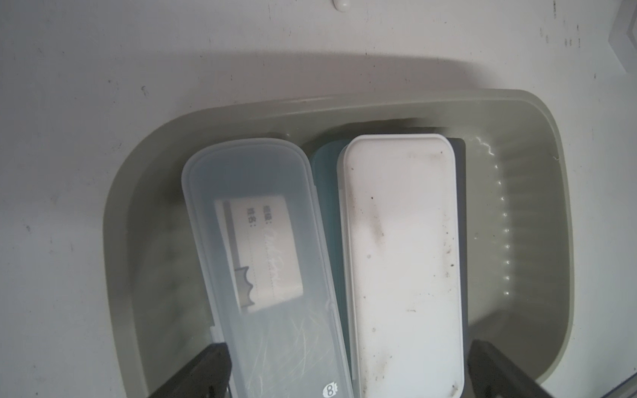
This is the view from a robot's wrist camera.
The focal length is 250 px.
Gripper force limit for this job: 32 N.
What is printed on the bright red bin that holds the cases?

The bin isn't red; it is grey, and no print can be seen on it.

How far away does pixel column 593, row 140 sit from the point where this was shot in inches? Number only.

14.8

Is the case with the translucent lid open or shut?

Shut

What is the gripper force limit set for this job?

32 N

Work out how far the translucent blue-grey pencil case near column 262, row 237 is from the camera's viewpoint. (Unit: inches) Number only.

6.5

I need the depth offset of pixel column 546, row 284 relative to pixel column 70, row 111, please. (Unit: inches) Number only.

3.3

how far away is the translucent blue-grey pencil case near column 262, row 237 from pixel column 546, row 284
(Unit: inches) Number only.

11.3

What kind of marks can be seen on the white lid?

Small dark smudges and scuffs

